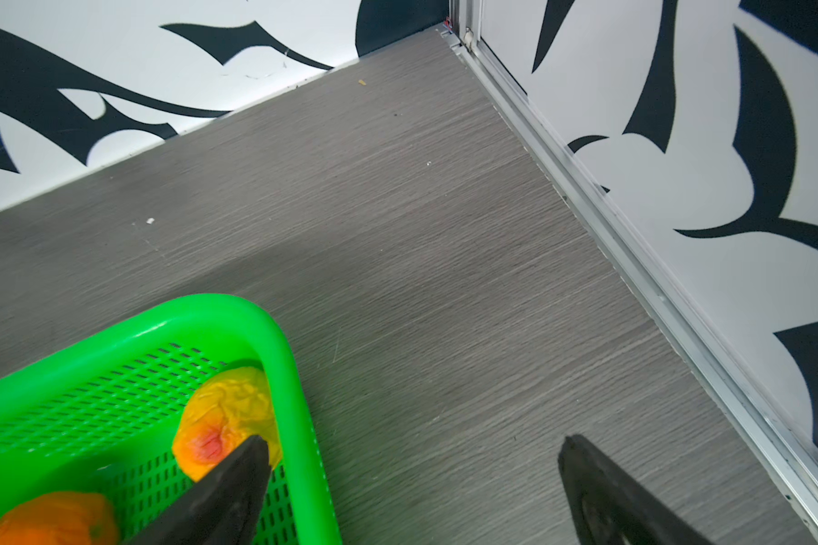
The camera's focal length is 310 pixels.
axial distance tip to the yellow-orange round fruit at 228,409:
6.7 centimetres.
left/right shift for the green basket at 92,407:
21.4 centimetres left.
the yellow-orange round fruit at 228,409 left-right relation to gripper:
Left.
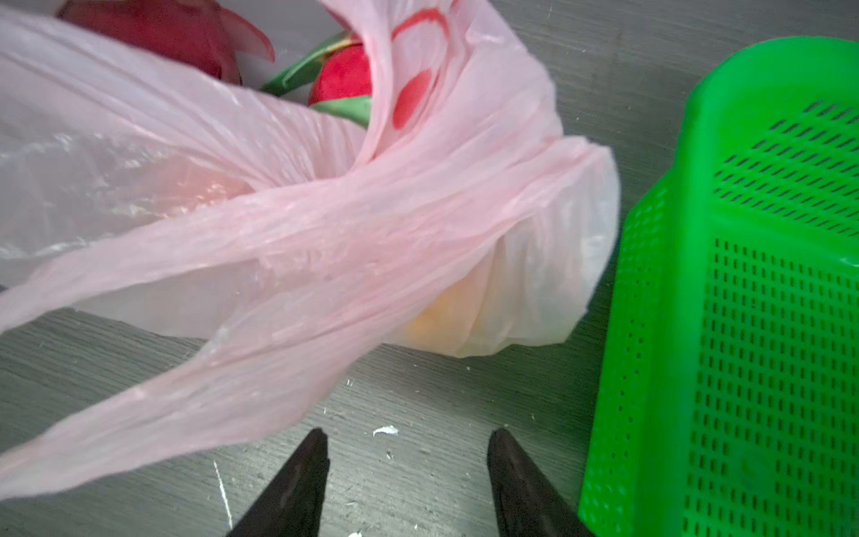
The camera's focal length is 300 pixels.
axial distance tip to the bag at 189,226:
2.4 centimetres.
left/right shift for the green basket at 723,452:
19.2 centimetres right.
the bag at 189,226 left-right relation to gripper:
Left.
